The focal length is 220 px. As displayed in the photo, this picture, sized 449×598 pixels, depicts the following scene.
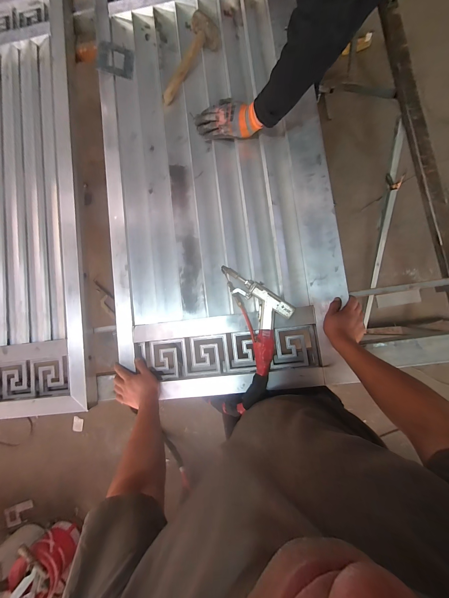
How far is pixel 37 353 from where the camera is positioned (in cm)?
70.9

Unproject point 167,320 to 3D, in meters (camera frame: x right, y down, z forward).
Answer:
(-0.174, 0.065, 0.679)

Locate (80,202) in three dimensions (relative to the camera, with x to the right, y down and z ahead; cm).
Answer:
(-47.7, -32.1, 73.6)

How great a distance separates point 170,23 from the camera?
76.2cm

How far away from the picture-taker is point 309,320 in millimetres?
638

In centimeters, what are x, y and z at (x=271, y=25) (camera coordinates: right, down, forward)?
(16.2, -94.8, 76.8)

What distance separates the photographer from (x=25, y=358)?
2.348ft

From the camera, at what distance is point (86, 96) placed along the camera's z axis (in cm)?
79.4

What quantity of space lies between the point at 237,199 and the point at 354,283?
46.52 inches

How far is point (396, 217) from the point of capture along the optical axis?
143.9 centimetres

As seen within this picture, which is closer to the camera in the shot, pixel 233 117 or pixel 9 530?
pixel 233 117

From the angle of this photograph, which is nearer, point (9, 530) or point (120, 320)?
point (120, 320)

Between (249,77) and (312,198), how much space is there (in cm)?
47.0

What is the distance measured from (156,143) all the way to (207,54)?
0.353 metres

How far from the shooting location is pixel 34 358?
0.716 m

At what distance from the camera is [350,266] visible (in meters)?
1.526

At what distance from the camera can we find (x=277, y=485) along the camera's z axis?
0.249m

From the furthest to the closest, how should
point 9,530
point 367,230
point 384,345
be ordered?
point 9,530 > point 367,230 > point 384,345

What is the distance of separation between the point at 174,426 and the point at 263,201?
1506mm

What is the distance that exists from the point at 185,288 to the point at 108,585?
0.554 m

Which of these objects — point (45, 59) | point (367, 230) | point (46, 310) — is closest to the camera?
point (46, 310)

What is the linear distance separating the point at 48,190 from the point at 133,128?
0.363 meters

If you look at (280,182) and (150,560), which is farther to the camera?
(280,182)
